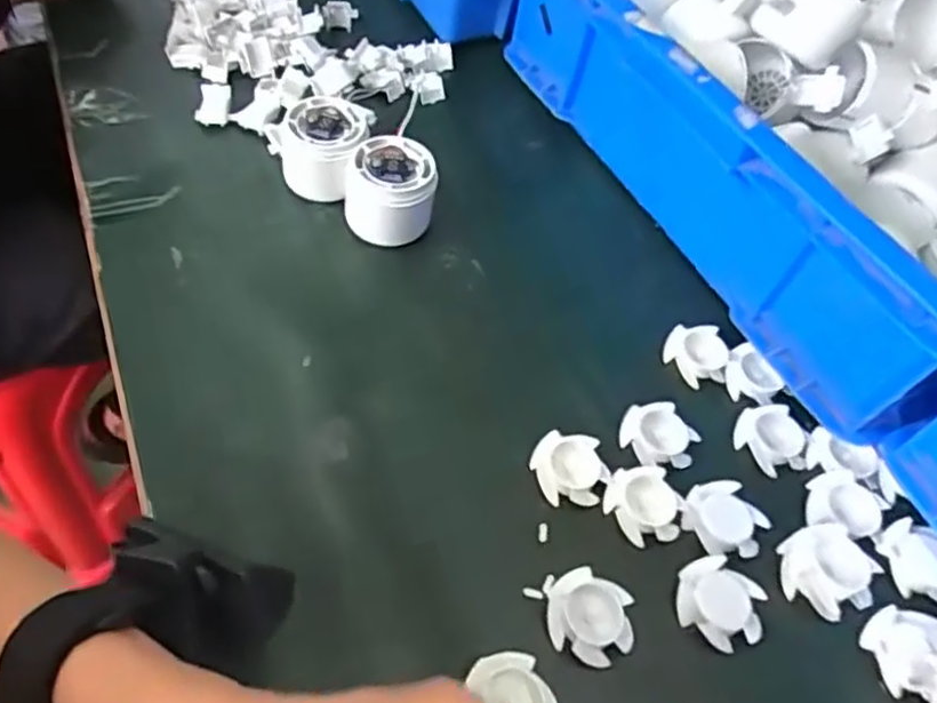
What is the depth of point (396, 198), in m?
0.468
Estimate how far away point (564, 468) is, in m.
0.399
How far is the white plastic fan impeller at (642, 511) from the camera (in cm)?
39.2
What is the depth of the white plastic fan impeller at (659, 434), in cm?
42.1
